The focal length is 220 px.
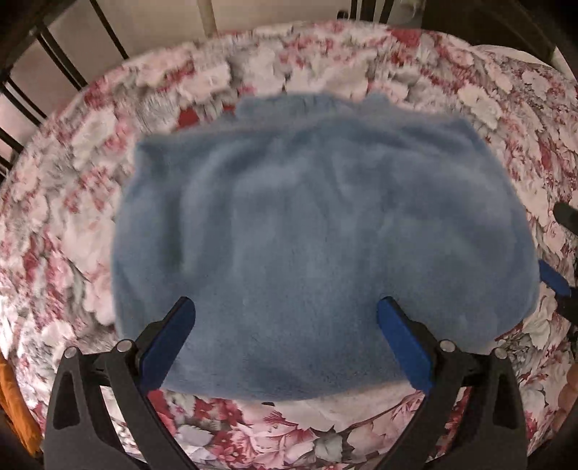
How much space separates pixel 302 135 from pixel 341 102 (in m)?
0.063

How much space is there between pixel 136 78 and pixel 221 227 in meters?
0.305

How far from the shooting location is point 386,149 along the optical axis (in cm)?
14.9

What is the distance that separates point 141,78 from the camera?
0.213 meters

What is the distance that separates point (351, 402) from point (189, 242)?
0.166 metres

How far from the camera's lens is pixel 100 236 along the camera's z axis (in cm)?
18.3

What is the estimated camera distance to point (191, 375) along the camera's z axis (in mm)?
132

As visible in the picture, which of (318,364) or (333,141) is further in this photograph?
(333,141)

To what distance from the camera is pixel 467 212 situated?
133mm

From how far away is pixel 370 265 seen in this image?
0.135 meters

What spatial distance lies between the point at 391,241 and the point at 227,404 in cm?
17.4

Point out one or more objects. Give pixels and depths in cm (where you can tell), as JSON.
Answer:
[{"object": "fluffy light-blue garment", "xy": [307, 231], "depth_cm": 14.3}, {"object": "floral bedspread", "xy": [487, 107]}]

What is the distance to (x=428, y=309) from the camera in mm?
120

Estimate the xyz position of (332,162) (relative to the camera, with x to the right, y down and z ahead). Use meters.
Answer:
(0.033, -0.053, 0.150)

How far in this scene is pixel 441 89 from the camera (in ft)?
0.622

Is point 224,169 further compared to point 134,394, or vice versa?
point 224,169

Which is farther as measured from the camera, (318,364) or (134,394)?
(318,364)

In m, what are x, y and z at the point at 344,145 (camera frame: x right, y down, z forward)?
(0.044, -0.069, 0.153)
